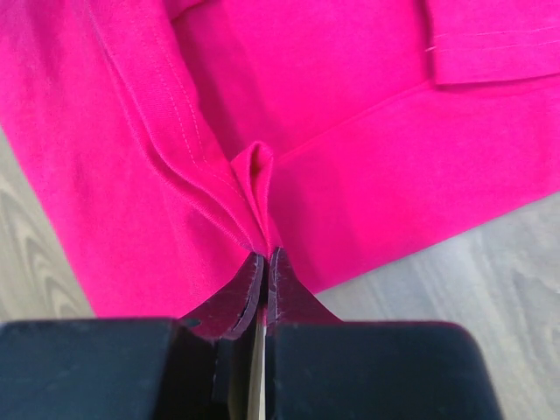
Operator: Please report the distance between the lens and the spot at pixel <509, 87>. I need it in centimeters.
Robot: 17.3 centimeters.
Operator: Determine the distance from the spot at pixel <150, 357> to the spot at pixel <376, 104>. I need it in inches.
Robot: 7.2 inches.
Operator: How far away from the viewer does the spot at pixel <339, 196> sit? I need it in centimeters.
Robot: 19.3 centimeters.
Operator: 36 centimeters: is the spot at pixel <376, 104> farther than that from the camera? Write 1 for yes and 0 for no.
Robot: 0
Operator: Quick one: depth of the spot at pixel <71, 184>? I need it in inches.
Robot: 7.9 inches.
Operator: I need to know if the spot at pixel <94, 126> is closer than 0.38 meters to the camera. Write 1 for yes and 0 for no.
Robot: 1
